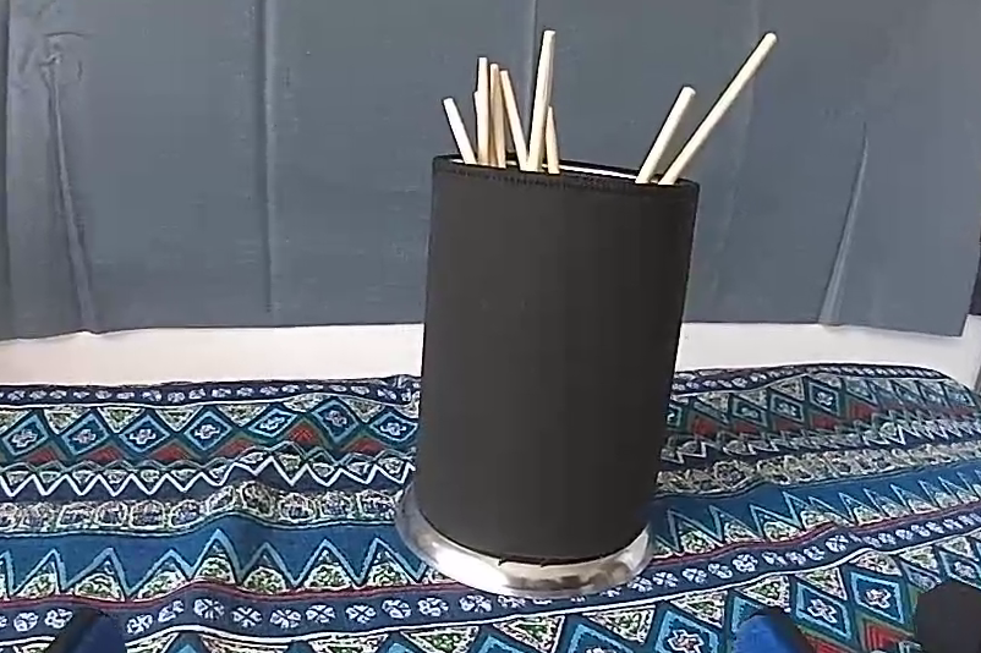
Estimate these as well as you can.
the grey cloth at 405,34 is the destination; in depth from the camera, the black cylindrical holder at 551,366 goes farther
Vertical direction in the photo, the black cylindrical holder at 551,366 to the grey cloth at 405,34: up.
